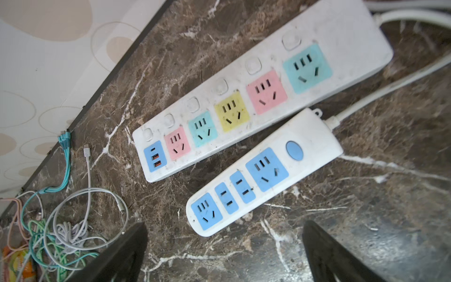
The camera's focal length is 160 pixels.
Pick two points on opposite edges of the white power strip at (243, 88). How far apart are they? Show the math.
Real size ≈ 30.1 cm
Edges: (134, 143), (374, 23)
Apparent size = √((374 − 134)² + (143 − 23)²) = 268 px
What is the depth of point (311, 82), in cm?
15.5
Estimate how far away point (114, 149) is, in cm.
29.9
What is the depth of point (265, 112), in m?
0.172
